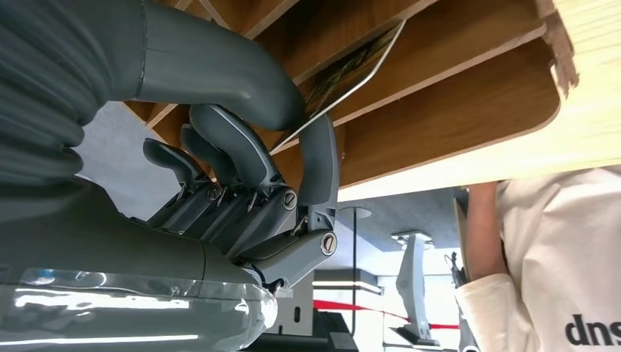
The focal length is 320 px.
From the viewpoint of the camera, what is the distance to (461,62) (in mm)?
108

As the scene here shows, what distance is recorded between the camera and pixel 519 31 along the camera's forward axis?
0.097 meters

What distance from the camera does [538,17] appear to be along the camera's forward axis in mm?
94

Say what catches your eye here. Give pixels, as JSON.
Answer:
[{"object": "holder", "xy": [455, 88]}]

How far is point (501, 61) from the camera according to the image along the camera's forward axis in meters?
0.126

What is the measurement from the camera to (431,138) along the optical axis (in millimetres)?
139

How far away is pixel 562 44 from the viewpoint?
9.5cm
